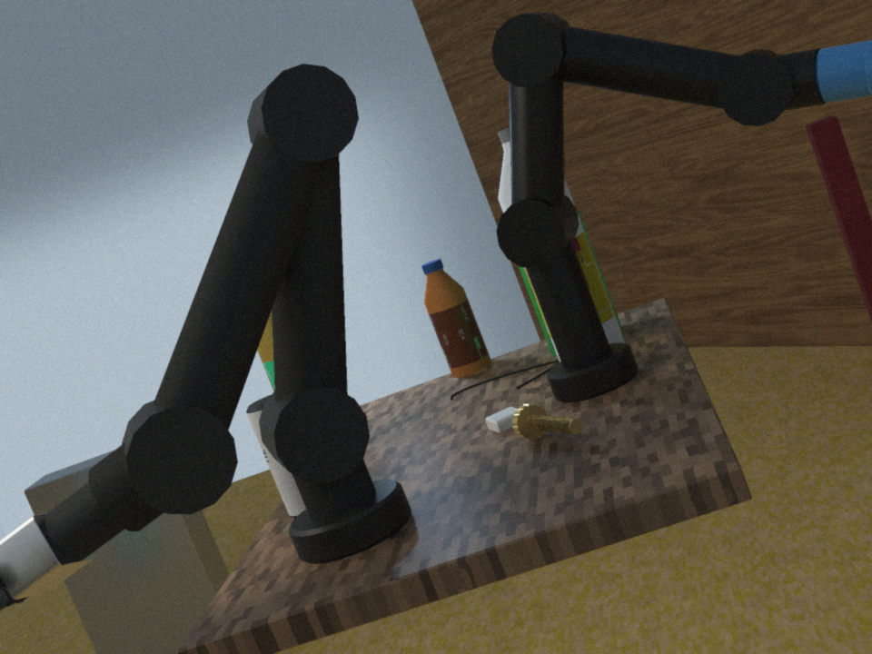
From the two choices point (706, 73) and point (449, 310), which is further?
point (449, 310)

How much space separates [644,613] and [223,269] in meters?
2.243

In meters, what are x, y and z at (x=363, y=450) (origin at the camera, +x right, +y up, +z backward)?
(-0.068, -0.115, -1.163)

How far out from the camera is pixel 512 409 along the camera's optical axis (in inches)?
55.69

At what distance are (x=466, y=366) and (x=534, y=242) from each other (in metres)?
0.449

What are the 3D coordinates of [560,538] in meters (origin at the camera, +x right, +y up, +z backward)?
(0.103, -0.175, -1.027)

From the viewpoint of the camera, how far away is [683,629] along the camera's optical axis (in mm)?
2915

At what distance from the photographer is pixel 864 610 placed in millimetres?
2681

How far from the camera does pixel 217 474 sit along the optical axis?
1027mm

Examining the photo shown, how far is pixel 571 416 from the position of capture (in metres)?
1.349

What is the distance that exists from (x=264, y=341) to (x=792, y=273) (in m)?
3.605

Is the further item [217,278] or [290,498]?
[290,498]

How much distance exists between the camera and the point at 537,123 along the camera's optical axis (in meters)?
1.350

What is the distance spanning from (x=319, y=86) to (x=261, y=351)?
0.492 meters

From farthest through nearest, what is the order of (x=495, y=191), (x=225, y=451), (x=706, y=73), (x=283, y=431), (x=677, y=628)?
(x=495, y=191) > (x=677, y=628) > (x=706, y=73) > (x=283, y=431) > (x=225, y=451)

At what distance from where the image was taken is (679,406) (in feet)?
4.034

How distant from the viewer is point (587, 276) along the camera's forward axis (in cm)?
156.3
